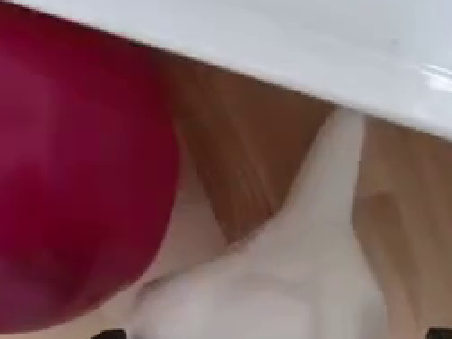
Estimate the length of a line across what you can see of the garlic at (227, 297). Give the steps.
Real size ≈ 4.6 cm
Edge pixels: (133, 309), (377, 280)
Size in the image = √((377 - 133)² + (309 - 280)²) = 246 px
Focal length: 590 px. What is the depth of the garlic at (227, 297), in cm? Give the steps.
Distance from the camera = focal length · real size / size in the image = 590 · 4.6 / 246 = 11.0 cm
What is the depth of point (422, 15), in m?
0.116
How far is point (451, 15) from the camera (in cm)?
11.5
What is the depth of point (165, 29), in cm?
8.4
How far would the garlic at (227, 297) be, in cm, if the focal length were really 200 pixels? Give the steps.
Distance from the camera = focal length · real size / size in the image = 200 · 4.6 / 246 = 3.7 cm
